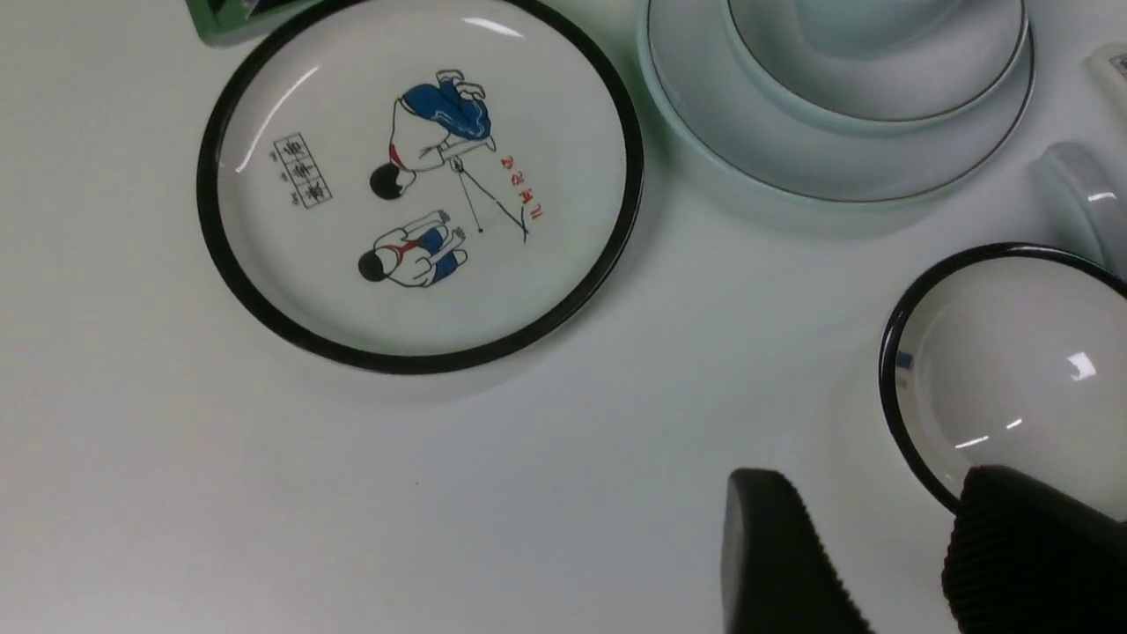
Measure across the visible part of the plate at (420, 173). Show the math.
Physical span: about 18.8 cm
Edges: (197, 187), (640, 187)
Span in pixels = 640 - 197 = 443 px
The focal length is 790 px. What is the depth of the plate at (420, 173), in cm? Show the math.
Distance = focal length * physical span / span in pixels = 790 * 18.8 / 443 = 33.5 cm
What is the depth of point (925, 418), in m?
0.305
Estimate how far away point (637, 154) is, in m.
0.344
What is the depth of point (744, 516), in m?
0.109
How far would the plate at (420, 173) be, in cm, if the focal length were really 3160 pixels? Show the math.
Distance = focal length * physical span / span in pixels = 3160 * 18.8 / 443 = 134.1 cm
